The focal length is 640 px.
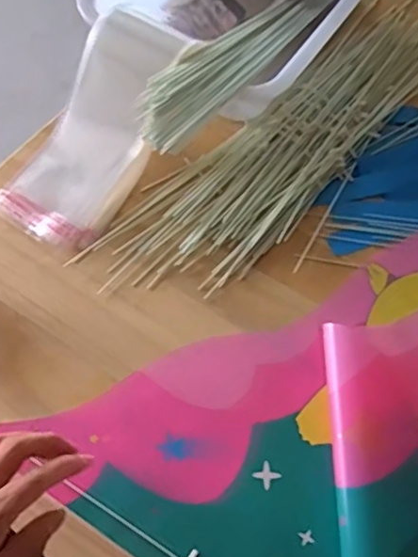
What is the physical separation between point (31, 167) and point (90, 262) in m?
0.132

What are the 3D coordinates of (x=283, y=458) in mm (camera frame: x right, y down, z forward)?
(65, 157, 544)

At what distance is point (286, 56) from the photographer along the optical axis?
2.214 ft

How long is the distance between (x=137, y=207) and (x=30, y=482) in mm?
323

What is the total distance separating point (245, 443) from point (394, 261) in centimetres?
24.4

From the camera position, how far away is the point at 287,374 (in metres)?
0.582

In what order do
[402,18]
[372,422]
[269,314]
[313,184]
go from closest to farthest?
1. [372,422]
2. [269,314]
3. [313,184]
4. [402,18]

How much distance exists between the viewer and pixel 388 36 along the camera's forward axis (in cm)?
78.0

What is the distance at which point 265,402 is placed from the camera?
22.35 inches

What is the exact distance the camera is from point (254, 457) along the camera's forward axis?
54.2cm

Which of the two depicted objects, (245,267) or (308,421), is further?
(245,267)

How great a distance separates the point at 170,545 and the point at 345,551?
0.462 ft

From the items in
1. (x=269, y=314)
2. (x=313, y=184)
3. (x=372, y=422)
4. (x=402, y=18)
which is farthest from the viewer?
(x=402, y=18)

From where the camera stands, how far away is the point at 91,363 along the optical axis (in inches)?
23.33

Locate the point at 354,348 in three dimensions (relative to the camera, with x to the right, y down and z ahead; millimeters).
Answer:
(131, 64, 574)

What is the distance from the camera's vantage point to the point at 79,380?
589mm

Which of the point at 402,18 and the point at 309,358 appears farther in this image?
the point at 402,18

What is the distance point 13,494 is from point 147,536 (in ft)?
0.450

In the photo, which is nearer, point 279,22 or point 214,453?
point 214,453

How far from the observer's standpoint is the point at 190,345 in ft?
1.946

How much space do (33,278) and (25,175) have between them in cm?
12.1

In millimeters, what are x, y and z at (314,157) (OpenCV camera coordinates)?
(111, -125, 685)

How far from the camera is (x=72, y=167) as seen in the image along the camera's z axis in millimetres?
672
